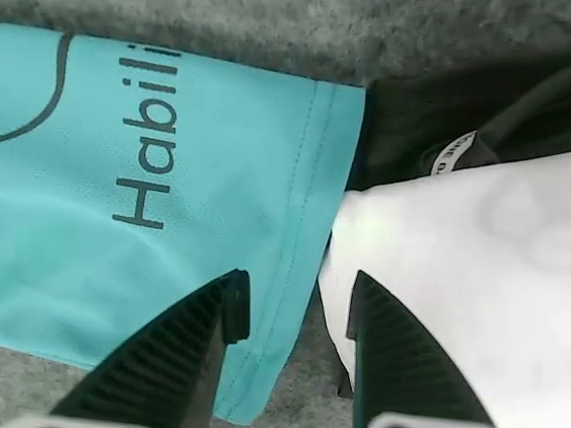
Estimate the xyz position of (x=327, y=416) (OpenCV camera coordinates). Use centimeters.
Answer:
(2.2, 10.7, 24.7)

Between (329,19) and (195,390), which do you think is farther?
(329,19)

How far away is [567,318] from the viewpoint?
0.171 meters

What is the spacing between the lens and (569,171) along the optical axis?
0.478ft

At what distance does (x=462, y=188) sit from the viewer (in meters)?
0.150

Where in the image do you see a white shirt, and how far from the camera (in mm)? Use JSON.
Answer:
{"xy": [476, 272], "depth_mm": 161}

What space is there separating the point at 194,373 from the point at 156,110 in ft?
0.339

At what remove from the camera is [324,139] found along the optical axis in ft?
0.551

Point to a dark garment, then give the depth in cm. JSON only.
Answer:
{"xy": [435, 119], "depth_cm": 16.6}

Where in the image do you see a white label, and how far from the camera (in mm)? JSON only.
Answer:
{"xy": [450, 153], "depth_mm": 164}

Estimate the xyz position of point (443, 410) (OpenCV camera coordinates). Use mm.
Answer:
(28, 34, 83)

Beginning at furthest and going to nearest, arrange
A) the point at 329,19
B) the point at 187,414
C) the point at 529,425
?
the point at 529,425
the point at 329,19
the point at 187,414

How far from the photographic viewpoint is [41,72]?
0.158m

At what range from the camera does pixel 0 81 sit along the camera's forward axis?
0.520 feet

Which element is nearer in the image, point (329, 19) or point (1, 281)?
point (329, 19)

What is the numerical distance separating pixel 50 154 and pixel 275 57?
0.298 feet

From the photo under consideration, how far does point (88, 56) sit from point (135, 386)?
119 mm

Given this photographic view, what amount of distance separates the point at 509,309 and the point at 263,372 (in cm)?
10.5

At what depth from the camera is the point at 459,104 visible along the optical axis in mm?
164

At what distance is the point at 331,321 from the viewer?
0.582ft
